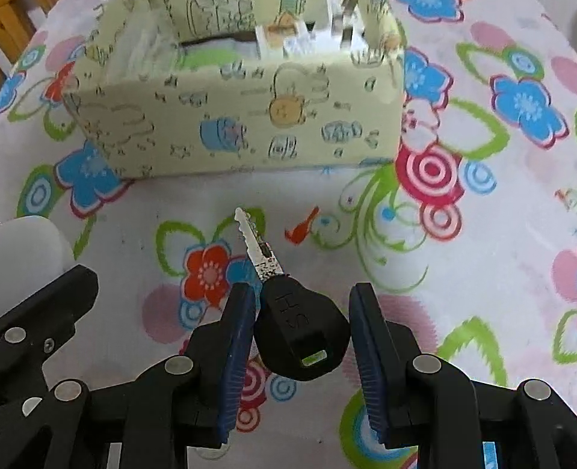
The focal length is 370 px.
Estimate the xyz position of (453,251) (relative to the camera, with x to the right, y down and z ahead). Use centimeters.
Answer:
(10.4, 1.2, 21.9)

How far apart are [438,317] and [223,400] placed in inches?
6.56

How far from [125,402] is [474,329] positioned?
0.196 m

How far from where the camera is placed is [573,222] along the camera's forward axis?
0.708 feet

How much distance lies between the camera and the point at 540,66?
280 millimetres

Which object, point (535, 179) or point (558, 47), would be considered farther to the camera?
point (558, 47)

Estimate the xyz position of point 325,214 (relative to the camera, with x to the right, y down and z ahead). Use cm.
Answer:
(2.4, -1.2, 23.7)

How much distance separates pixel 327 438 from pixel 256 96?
0.188m

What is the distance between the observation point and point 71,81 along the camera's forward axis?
180mm

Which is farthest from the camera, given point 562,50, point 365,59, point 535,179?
point 562,50

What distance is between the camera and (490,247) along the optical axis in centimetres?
21.7

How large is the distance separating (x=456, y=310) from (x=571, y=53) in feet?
1.113

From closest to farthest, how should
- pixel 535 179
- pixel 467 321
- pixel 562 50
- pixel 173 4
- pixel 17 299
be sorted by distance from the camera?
1. pixel 17 299
2. pixel 467 321
3. pixel 535 179
4. pixel 173 4
5. pixel 562 50

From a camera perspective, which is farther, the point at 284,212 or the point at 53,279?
the point at 284,212

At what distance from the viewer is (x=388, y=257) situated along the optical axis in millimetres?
222

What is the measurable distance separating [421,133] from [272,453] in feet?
0.782

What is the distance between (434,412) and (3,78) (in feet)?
3.185

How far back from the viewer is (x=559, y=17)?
520 mm

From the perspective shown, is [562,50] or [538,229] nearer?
[538,229]

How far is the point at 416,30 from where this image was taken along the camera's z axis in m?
0.306

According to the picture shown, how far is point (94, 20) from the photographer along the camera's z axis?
370mm

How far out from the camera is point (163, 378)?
7.4 cm

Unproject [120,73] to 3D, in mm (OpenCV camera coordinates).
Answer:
(-118, -109, 219)
